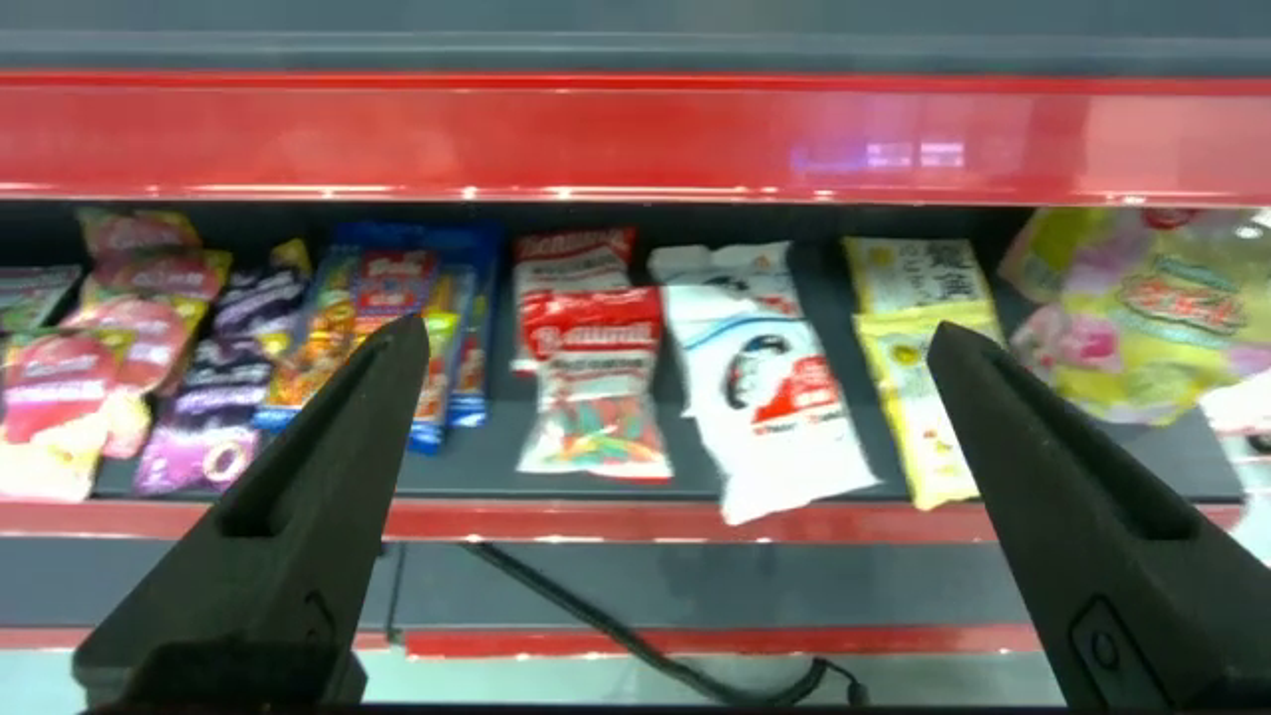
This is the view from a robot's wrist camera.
### Does the white candy bag located at (761, 388) measure less than 51 mm from side to side?
No

### Depth reading at the white candy bag located at (761, 388)? Measure in millimeters. Just the number.
546

